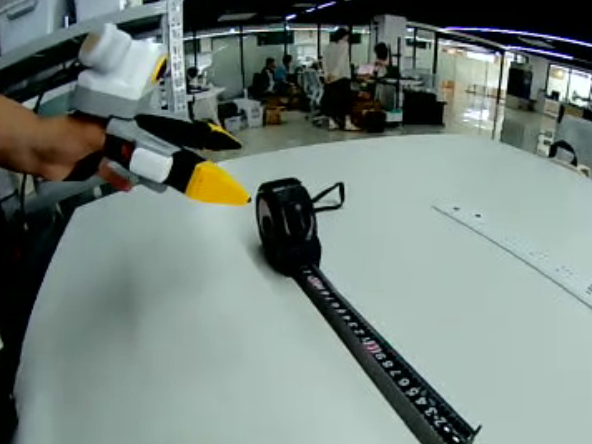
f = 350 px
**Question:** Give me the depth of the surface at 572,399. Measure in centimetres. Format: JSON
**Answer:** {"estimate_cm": 17.6}

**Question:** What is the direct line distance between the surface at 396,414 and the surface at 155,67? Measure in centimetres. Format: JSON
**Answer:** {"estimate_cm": 32.4}

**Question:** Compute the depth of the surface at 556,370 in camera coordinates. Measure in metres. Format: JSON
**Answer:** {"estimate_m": 0.204}

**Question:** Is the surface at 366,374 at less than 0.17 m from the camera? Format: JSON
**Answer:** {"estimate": false}

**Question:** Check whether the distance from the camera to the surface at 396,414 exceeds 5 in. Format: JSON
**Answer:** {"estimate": true}

